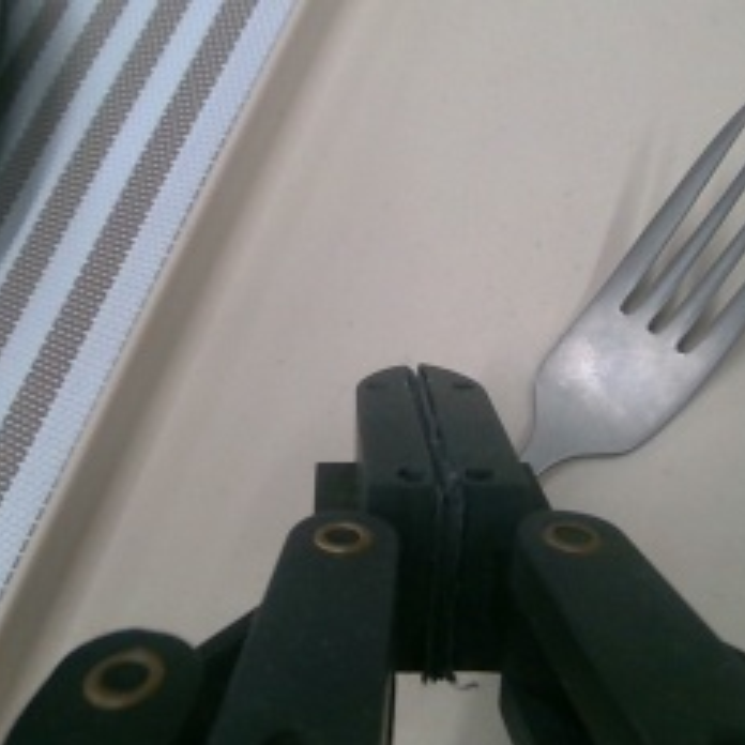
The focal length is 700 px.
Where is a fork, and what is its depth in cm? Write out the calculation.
Location: (631, 361)
Edge pixels: (633, 248), (740, 330)
Size in pixels = sqrt((740 - 633)**2 + (330 - 248)**2) = 135 px
True size ~ 2.4 cm
Distance = focal length * true size / size in pixels = 700 * 2.4 / 135 = 12.4 cm
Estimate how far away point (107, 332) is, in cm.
16.5
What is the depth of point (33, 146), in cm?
19.4
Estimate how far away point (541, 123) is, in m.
0.14
